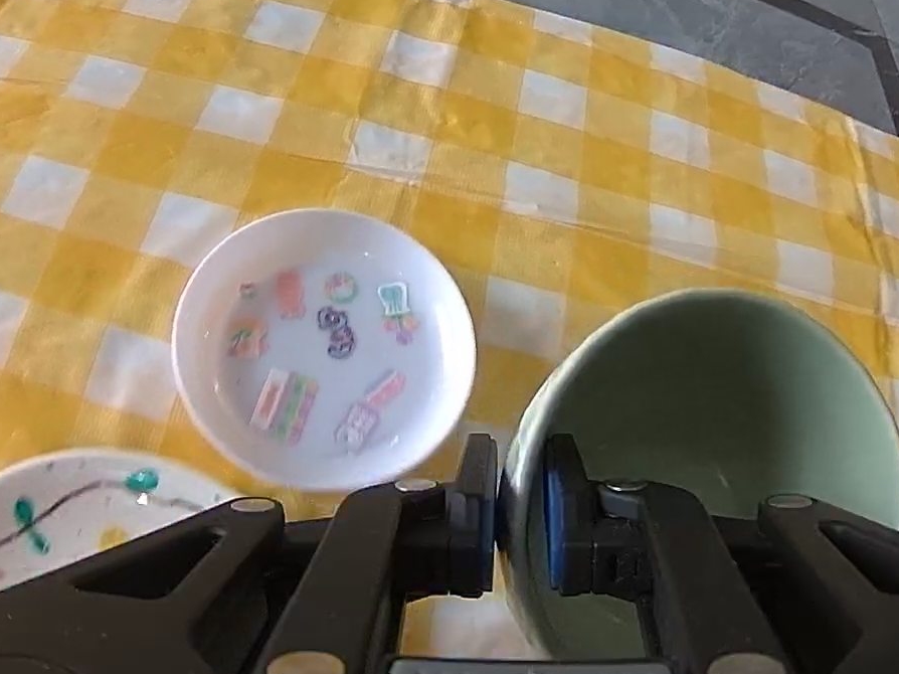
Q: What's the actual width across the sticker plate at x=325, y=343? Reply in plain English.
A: 99 millimetres
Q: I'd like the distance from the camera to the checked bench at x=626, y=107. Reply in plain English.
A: I'd estimate 341 millimetres.
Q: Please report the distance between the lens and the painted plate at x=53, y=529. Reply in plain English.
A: It's 180 millimetres away.
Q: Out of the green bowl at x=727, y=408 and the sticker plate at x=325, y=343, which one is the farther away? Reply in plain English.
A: The sticker plate is farther.
